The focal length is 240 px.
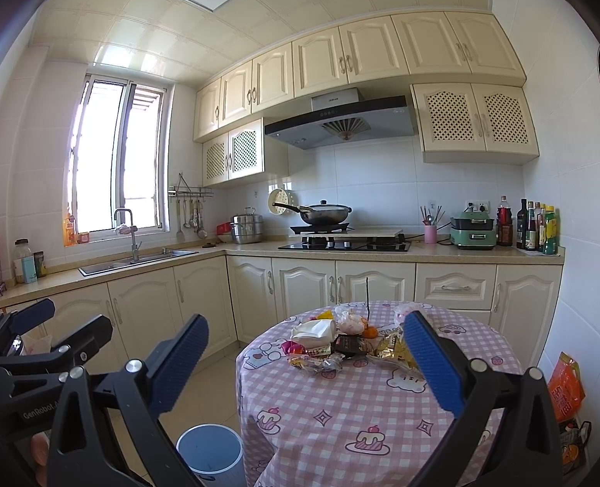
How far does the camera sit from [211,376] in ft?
4.247

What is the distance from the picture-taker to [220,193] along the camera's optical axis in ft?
7.206

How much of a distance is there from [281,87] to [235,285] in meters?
1.402

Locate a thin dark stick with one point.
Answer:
[368,298]

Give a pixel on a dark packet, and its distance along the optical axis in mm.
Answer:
[351, 345], 425 mm

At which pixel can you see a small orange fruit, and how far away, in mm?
(369, 332), 484 mm

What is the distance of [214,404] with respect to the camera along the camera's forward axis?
3.397 ft

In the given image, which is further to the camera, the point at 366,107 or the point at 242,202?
the point at 242,202

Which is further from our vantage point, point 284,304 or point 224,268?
point 224,268

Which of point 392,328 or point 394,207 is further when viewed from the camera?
point 394,207

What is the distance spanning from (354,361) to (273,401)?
0.171 meters

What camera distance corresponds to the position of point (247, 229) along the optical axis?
73.44 inches

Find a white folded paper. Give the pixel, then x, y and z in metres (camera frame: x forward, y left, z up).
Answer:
(313, 331), at (0.459, -0.026, -0.178)

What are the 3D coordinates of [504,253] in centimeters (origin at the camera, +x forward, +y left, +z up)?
(81.2, -95.5, -4.3)

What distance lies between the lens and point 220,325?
1.531 meters

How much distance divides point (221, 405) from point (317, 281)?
887 mm

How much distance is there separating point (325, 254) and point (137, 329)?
1093 millimetres

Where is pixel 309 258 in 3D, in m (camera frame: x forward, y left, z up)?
(1.255, -0.051, -0.078)

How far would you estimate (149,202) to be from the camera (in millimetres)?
1739

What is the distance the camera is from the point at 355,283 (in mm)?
1142

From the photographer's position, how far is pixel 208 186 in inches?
79.97
